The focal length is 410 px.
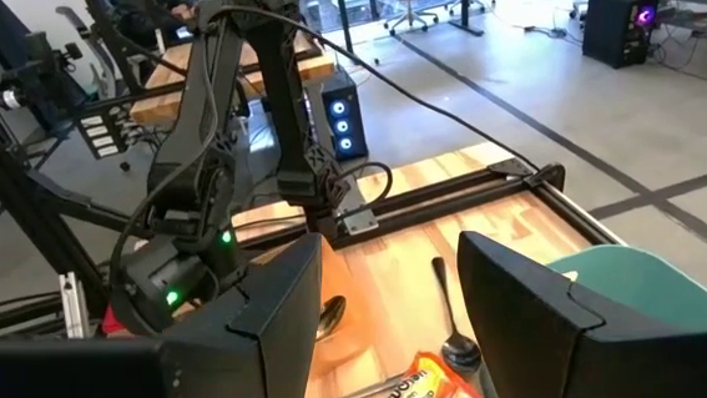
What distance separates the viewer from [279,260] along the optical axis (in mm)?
90

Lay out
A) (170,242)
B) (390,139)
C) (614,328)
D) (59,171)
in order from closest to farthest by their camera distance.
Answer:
(614,328) < (170,242) < (390,139) < (59,171)

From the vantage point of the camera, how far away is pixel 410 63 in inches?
160.38

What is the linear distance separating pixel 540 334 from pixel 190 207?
0.359 metres

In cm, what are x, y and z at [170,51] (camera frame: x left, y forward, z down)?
(100.7, 220.8, -80.9)

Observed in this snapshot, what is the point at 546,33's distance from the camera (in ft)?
13.224

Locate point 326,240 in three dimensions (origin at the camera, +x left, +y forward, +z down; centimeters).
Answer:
(4.3, 63.9, 6.3)

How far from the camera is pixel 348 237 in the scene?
67.8 cm

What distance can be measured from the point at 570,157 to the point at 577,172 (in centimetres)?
15.2

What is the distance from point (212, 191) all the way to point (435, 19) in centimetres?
525.1

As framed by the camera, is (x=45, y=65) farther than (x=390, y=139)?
No

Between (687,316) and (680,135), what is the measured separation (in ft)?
7.958

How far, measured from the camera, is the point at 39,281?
2190mm

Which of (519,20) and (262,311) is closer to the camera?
(262,311)

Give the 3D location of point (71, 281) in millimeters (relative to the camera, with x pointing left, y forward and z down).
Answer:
(398, 579, 116)

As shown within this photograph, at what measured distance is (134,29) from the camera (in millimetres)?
2185

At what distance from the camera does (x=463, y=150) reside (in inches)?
33.94

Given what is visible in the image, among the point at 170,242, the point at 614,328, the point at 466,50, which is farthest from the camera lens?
the point at 466,50

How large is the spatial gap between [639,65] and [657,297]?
3475 millimetres

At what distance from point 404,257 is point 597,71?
326.0 cm

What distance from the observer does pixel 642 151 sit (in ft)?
7.145

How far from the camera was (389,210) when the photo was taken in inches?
28.56

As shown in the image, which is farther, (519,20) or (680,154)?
(519,20)
